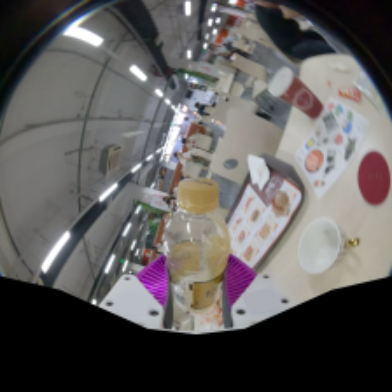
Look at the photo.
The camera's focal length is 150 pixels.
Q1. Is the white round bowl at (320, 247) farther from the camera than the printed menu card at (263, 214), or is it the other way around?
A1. The printed menu card

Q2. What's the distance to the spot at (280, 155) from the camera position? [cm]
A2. 39.4 cm

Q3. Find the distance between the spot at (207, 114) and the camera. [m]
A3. 4.191 m

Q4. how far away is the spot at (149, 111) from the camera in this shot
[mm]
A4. 5813 mm

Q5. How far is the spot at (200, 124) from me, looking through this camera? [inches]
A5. 226.4 in

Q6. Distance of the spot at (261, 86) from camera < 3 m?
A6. Yes

